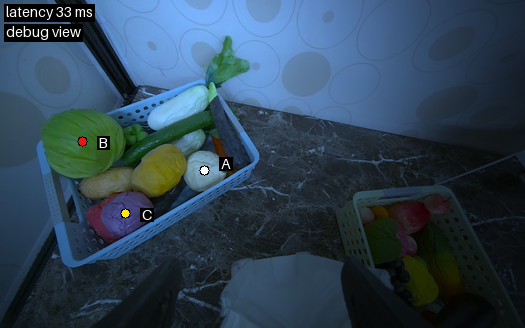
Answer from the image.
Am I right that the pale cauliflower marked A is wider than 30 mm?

Yes.

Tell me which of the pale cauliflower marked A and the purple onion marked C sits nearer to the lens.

The purple onion.

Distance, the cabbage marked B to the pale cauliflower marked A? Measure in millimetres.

164 mm.

